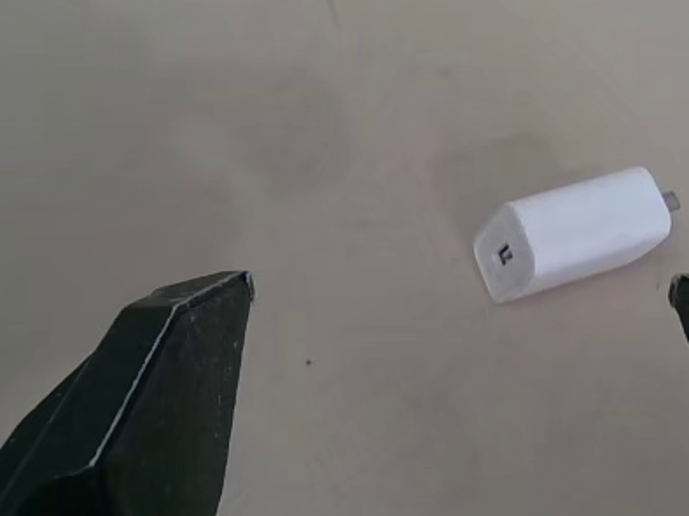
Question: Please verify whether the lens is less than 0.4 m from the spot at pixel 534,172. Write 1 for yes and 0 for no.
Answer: 1

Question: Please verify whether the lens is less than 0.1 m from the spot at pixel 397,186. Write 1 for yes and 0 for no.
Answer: 0

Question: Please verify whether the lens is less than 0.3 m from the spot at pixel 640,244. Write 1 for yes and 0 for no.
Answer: 1

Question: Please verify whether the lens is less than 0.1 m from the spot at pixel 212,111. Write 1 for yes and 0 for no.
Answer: 0

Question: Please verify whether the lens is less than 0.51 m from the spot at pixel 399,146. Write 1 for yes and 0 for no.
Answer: 1

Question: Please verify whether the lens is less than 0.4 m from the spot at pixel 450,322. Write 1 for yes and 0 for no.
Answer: 1

